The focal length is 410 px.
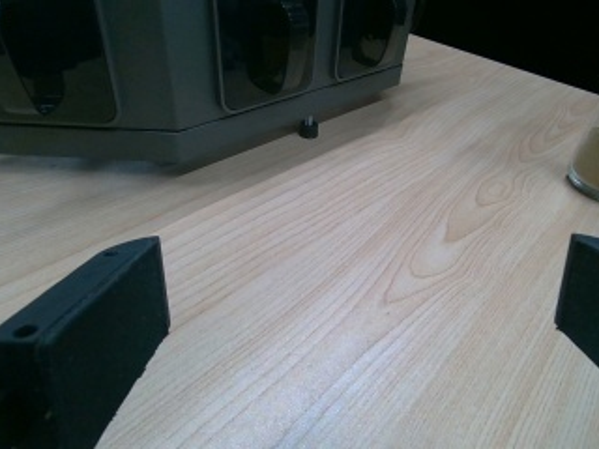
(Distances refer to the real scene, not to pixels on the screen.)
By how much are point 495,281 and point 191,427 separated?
17.1 cm

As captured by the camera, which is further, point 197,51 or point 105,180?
point 105,180

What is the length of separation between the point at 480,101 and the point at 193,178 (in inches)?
15.01

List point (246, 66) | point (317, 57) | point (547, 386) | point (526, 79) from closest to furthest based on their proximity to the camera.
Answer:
point (547, 386)
point (246, 66)
point (317, 57)
point (526, 79)

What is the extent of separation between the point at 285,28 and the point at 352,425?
0.692 feet

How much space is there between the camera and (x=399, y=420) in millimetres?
153

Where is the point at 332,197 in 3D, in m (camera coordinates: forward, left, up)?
(0.274, -0.022, 0.018)

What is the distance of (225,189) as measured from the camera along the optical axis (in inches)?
10.53

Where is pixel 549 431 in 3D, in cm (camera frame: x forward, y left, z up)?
(15.4, -9.8, -8.1)

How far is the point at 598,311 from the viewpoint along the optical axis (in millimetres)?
81

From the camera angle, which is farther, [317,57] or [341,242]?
[317,57]

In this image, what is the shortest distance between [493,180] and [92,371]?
1.057ft

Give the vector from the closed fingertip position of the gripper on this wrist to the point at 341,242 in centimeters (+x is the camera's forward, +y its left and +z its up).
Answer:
(12.4, -1.0, -0.3)

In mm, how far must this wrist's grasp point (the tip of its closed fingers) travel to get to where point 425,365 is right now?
90

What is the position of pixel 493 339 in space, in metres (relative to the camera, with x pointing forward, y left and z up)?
(0.188, -0.092, -0.055)

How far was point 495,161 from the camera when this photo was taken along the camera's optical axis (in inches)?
13.81

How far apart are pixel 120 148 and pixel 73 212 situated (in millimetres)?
45

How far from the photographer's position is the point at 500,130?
42.4 cm

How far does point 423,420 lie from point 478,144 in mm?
299

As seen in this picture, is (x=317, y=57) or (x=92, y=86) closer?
(x=92, y=86)

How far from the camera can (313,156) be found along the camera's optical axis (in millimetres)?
321

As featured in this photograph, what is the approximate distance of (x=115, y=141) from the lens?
243 mm

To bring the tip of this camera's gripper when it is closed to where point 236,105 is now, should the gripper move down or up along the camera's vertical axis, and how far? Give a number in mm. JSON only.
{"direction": "up", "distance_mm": 83}

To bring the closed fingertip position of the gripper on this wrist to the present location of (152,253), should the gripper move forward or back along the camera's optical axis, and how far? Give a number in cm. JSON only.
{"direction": "back", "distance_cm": 2.5}

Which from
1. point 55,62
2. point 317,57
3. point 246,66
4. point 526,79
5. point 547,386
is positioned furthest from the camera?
point 526,79

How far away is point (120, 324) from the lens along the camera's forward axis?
0.076 metres

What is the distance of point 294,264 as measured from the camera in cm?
21.7
